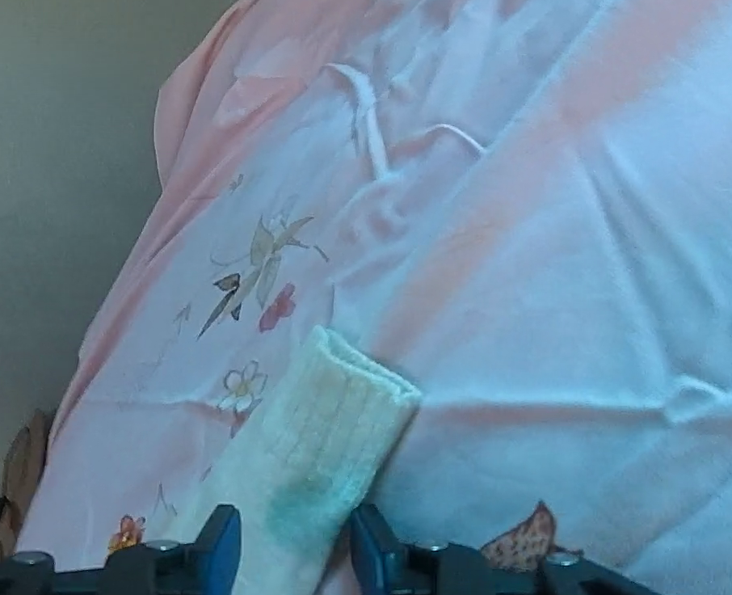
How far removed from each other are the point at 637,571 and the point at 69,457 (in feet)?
1.31

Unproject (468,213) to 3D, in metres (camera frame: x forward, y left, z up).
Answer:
(0.168, -0.028, 0.024)

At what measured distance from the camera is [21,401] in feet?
3.15

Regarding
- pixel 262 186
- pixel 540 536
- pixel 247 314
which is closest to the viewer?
pixel 540 536

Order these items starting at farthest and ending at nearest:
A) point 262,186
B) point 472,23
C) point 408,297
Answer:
point 262,186 > point 472,23 > point 408,297

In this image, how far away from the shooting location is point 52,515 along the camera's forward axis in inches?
14.14

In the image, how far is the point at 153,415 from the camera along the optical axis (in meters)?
0.30

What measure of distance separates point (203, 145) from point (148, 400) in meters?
0.21

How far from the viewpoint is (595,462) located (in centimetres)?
11.0

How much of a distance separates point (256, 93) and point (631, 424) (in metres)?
0.36

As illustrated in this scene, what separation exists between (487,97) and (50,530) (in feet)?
1.22

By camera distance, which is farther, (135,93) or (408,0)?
(135,93)

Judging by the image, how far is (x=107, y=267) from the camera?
3.553ft

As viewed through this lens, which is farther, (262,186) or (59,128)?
(59,128)

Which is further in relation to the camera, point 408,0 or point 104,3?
point 104,3

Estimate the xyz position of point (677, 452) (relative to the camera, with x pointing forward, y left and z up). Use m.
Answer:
(0.098, -0.057, -0.026)

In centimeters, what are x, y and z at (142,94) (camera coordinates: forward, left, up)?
(115.1, 44.4, 43.0)

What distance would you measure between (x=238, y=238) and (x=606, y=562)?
0.854ft

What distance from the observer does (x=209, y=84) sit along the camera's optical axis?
18.67 inches

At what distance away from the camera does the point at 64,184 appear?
1048mm

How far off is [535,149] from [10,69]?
1190 mm

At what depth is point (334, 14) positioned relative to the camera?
35.1cm

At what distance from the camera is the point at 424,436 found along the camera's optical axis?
0.476ft
